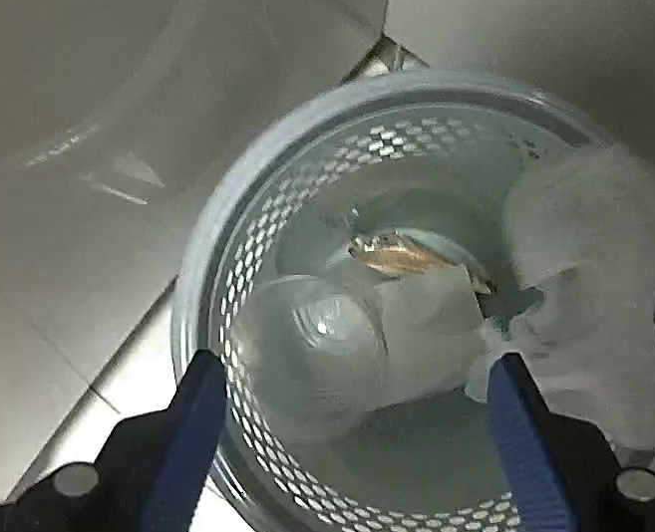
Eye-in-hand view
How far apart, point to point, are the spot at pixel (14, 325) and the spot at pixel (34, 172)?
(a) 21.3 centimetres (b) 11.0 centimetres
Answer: b
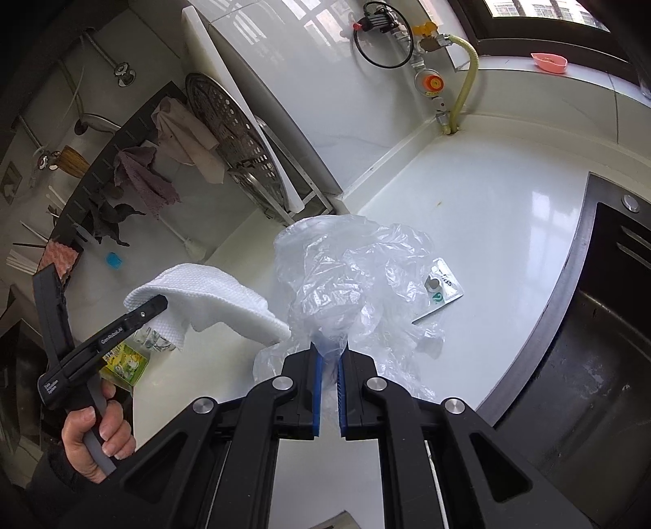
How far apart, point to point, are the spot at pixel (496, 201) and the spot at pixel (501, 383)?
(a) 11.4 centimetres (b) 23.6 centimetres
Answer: b
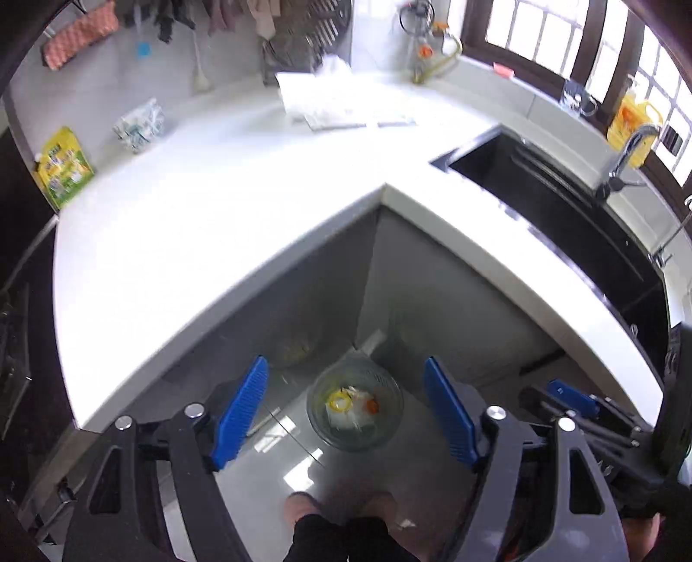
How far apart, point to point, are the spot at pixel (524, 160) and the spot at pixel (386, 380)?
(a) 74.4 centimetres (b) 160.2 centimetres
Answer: a
